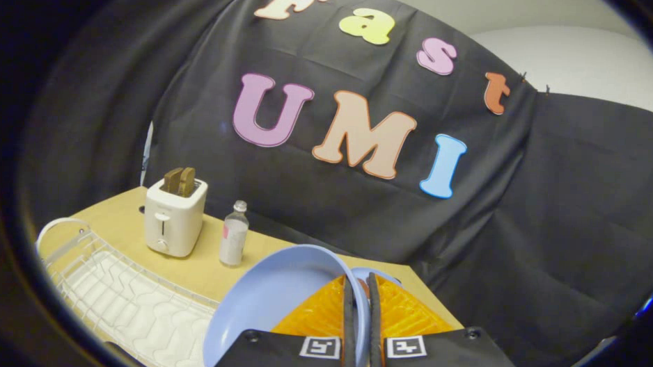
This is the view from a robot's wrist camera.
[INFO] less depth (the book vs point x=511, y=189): Not in the image.
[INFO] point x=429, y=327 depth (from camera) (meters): 0.07
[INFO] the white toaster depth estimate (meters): 0.44
